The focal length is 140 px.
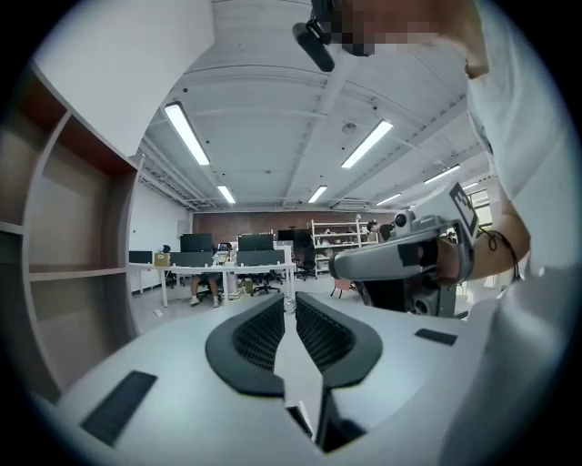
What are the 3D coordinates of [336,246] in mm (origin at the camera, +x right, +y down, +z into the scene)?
(1779, 613, 4978)

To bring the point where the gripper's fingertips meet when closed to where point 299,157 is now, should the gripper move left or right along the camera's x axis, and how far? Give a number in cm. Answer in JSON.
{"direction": "right", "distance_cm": 19.5}

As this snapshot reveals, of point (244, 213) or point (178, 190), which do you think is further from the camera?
point (244, 213)

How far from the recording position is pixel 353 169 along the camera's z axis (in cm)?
314.4

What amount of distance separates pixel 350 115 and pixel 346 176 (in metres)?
2.003

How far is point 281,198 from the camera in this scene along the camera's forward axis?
4499 millimetres

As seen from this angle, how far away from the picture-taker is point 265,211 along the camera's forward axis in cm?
480.4

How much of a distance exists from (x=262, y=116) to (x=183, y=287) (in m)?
4.134

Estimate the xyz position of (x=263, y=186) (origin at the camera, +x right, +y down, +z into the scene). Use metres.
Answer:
(-0.750, -1.258, 3.814)

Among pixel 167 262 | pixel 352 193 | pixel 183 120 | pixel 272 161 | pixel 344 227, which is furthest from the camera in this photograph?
pixel 344 227

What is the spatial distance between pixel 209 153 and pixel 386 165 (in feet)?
12.546

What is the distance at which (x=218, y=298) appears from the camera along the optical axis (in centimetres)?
221.8

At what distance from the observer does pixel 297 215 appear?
5022 millimetres

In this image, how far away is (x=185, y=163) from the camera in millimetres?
2326

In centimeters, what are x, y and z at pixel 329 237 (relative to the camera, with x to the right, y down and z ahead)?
(153.4, 27.6, 512.3)

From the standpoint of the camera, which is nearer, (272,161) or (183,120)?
(183,120)

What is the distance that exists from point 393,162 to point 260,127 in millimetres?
2855

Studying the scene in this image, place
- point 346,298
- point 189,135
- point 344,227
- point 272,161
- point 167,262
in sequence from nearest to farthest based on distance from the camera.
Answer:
point 189,135 < point 167,262 < point 346,298 < point 272,161 < point 344,227

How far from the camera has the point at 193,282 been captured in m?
2.182

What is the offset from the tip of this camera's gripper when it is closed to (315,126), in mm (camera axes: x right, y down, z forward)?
(363, -1541, 1590)

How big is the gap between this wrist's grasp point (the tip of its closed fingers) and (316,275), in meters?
4.519

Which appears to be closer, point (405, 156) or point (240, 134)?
point (240, 134)

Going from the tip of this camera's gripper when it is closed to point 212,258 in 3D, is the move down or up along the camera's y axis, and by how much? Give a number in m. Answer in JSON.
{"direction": "down", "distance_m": 0.410}

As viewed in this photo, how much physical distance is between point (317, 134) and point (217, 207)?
402.8 cm

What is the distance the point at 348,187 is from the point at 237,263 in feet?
12.922

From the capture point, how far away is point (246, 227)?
15.209ft

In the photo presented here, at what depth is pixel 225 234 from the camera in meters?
4.465
